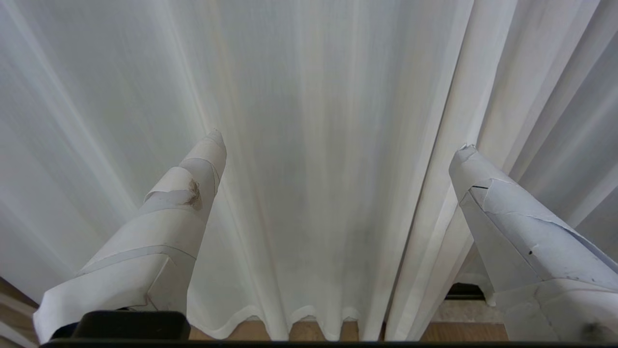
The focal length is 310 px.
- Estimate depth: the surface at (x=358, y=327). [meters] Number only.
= 1.016
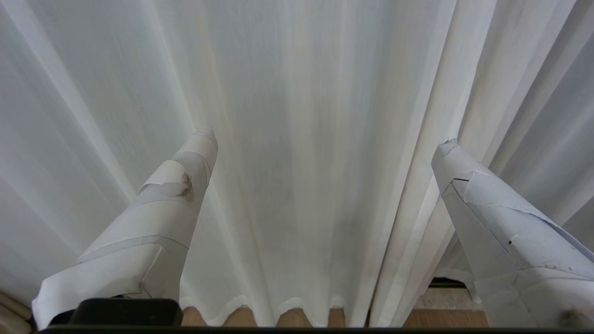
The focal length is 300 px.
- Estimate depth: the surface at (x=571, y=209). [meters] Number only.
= 0.703
